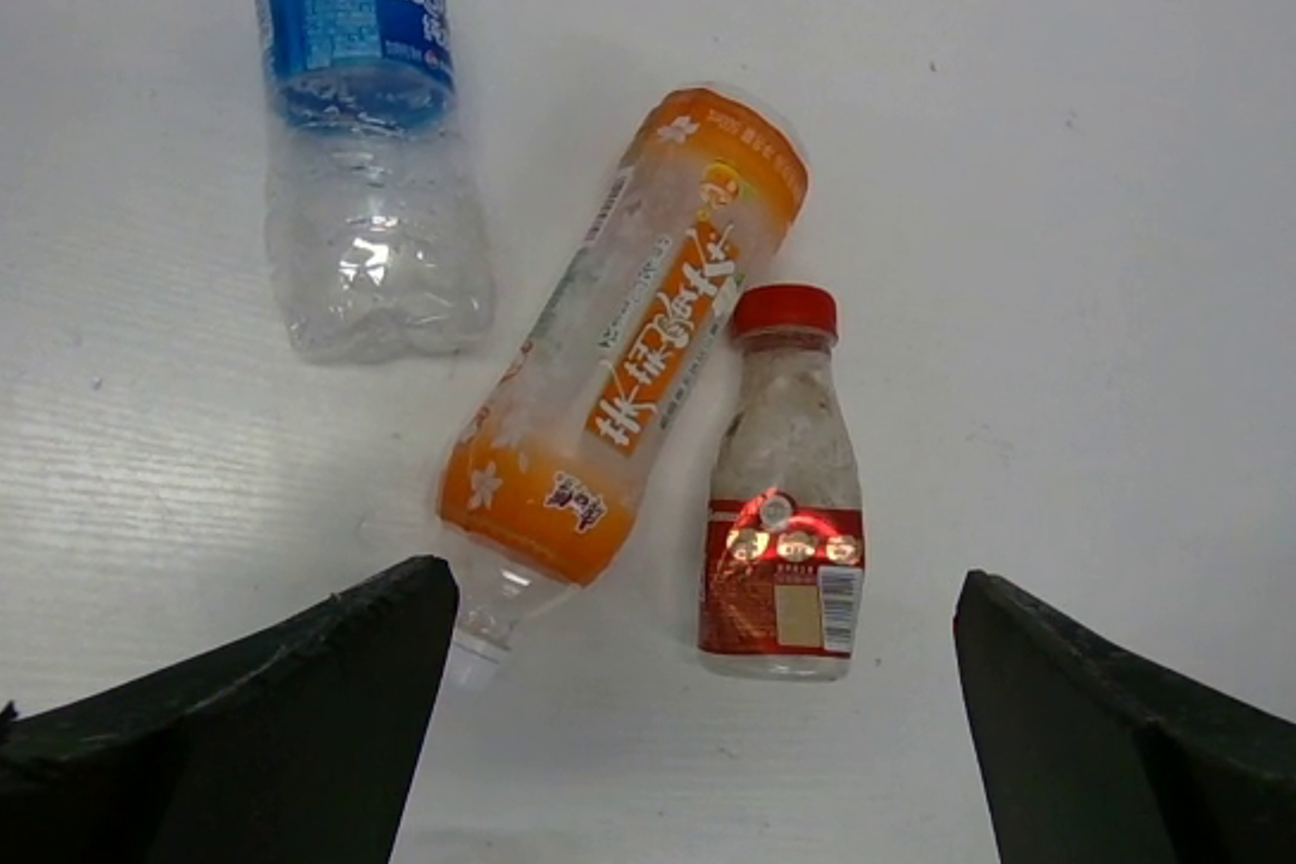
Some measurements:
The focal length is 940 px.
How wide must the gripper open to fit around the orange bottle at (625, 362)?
0.054 m

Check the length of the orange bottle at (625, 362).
0.198 m

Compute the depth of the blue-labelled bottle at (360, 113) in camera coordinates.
0.293 m

